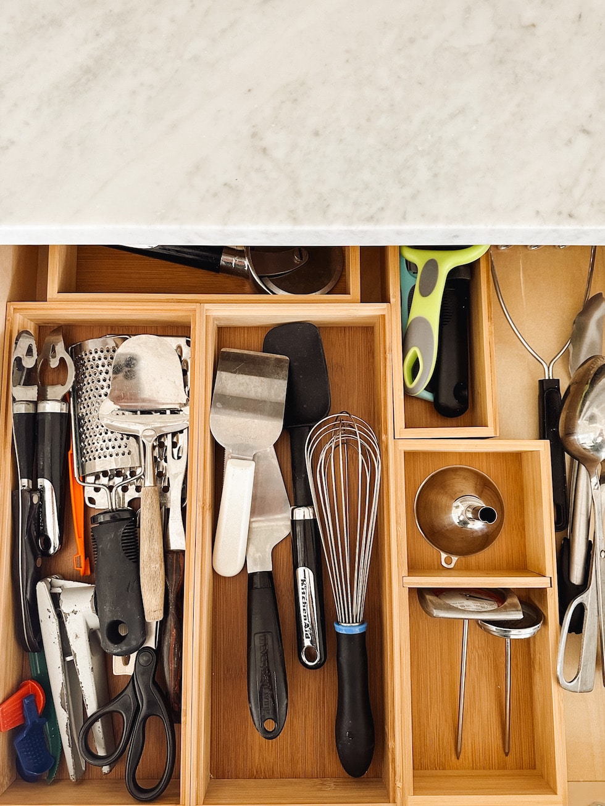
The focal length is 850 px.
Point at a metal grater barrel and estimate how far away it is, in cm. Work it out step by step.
Pixel: (87, 428)
Endpoints: (89, 339), (108, 505)
Size in pixels = sqrt((108 - 89)**2 + (505 - 339)**2) = 167 px
True size ~ 12.6 cm
Distance from the camera = focal length * true size / size in pixels = 850 * 12.6 / 167 = 64.1 cm
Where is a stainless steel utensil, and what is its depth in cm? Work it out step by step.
Pixel: (347, 563)
Endpoints: (344, 412), (357, 776)
Size in pixels = sqrt((357 - 344)**2 + (776 - 412)**2) = 364 px
True size ~ 27.8 cm
Distance from the camera = focal length * true size / size in pixels = 850 * 27.8 / 364 = 64.9 cm
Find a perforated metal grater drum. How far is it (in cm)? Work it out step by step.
Pixel: (105, 481)
Endpoints: (89, 341), (125, 653)
Size in pixels = sqrt((125 - 89)**2 + (653 - 341)**2) = 314 px
True size ~ 23.3 cm
Distance from the camera = focal length * true size / size in pixels = 850 * 23.3 / 314 = 63.1 cm
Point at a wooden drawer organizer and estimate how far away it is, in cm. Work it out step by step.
Pixel: (165, 280)
Endpoints: (49, 272), (359, 289)
Size in pixels = sqrt((359 - 49)**2 + (289 - 272)**2) = 310 px
True size ~ 24.9 cm
Distance from the camera = focal length * true size / size in pixels = 850 * 24.9 / 310 = 68.3 cm
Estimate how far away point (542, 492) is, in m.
0.631
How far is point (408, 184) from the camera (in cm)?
36.7
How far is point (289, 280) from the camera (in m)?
0.662
